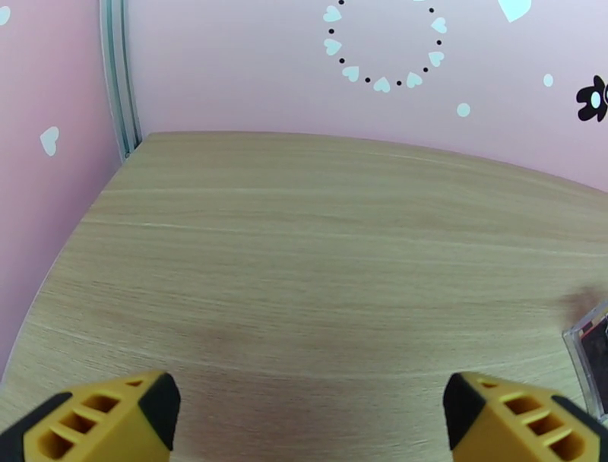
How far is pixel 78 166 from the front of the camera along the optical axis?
318 mm

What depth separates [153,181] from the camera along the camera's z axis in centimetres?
33.1

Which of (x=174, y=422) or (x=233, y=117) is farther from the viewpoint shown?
(x=233, y=117)

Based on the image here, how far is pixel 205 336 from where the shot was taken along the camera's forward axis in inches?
8.03

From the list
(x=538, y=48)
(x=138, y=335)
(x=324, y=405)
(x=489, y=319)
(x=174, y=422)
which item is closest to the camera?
(x=174, y=422)

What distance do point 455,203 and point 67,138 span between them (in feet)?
1.551

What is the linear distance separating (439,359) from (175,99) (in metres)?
0.448

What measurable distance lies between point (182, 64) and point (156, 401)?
428 mm

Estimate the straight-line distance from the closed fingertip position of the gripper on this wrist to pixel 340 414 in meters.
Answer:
0.101

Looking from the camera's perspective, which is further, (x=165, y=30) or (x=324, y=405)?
(x=165, y=30)

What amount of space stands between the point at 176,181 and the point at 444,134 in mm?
374

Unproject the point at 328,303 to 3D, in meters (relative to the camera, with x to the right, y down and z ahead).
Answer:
(0.017, 0.048, 0.232)

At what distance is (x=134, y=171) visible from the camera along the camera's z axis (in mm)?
348

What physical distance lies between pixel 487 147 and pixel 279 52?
34.2cm

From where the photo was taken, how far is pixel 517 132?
404mm

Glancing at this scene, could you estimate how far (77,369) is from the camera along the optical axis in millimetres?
167

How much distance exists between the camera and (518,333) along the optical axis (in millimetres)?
212

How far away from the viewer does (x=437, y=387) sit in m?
0.183

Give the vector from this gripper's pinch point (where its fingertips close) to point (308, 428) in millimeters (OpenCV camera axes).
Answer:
(-1, 64, 73)

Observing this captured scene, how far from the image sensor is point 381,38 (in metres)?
0.341

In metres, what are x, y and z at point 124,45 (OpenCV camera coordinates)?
(-0.259, -0.274, 0.332)

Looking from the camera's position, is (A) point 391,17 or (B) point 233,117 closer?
(A) point 391,17

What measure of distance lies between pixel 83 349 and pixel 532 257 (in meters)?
0.425

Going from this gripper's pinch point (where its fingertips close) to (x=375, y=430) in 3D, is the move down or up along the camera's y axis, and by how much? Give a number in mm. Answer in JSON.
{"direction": "down", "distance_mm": 67}

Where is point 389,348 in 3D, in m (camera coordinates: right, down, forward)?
(0.058, 0.076, 0.206)

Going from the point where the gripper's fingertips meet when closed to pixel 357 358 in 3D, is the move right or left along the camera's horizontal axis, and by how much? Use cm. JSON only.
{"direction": "right", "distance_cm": 3.2}

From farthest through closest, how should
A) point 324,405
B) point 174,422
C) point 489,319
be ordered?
point 489,319
point 324,405
point 174,422
